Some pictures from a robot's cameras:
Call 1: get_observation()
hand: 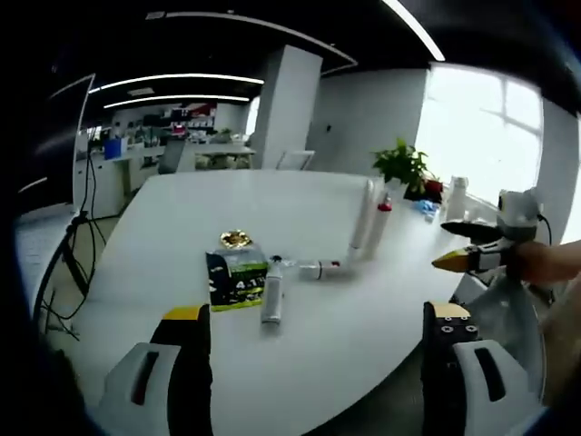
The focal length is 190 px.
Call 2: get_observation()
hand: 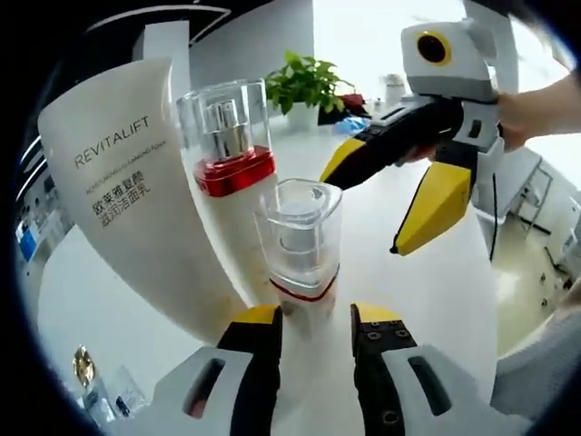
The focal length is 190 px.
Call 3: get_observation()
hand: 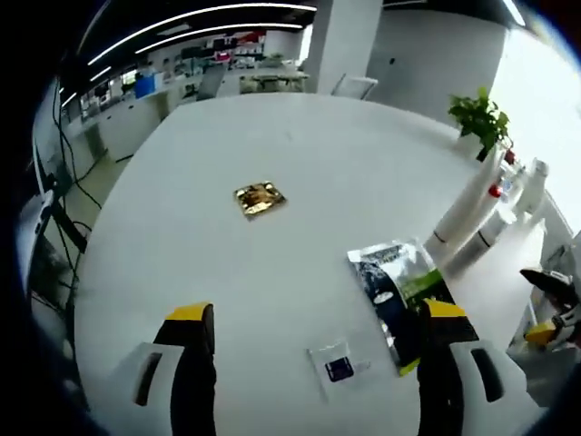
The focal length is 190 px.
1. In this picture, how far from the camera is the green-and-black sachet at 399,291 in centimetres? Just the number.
19.8
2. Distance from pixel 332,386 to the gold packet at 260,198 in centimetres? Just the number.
25.3
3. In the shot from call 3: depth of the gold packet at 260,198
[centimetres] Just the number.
27.2
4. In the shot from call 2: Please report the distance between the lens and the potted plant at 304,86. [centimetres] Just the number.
61.6
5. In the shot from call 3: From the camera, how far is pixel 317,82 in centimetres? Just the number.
206.6
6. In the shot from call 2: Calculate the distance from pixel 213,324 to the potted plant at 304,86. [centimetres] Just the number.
79.5
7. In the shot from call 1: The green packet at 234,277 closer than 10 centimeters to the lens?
No.
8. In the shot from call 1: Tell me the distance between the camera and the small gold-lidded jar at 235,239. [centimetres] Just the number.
40.8
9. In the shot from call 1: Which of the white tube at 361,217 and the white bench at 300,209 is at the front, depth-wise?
white tube
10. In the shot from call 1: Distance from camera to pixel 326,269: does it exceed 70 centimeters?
No.
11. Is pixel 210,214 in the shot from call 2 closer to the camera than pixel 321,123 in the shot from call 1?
Yes.
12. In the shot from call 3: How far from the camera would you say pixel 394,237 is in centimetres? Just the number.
25.6
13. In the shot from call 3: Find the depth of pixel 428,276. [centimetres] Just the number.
21.4
